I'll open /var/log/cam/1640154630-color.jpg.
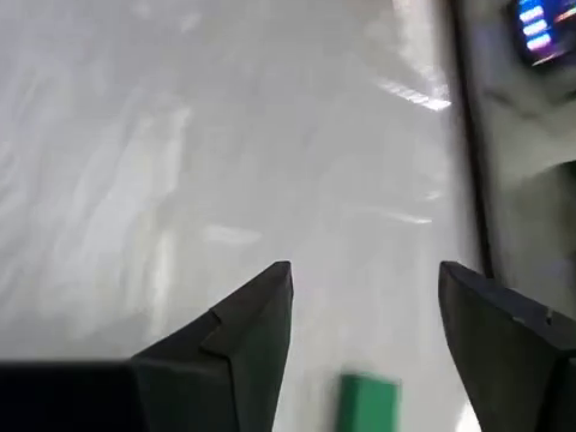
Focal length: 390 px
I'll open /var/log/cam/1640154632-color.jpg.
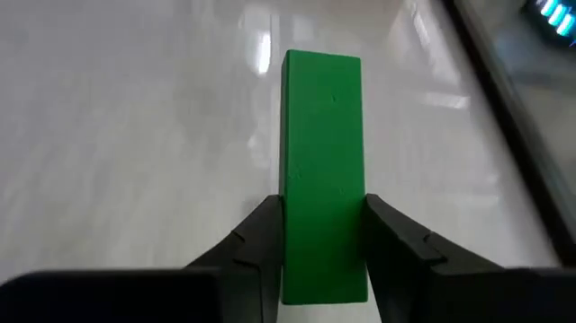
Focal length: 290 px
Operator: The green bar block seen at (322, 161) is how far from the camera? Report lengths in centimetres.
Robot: 9
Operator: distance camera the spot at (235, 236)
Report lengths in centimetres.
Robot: 7
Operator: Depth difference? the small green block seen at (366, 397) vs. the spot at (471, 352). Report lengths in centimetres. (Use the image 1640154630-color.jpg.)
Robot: 11
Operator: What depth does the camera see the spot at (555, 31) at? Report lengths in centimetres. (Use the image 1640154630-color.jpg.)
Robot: 252
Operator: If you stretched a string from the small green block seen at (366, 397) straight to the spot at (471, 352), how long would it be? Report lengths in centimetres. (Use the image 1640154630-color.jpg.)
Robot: 13
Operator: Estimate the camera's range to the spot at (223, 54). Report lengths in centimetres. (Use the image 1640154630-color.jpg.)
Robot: 23
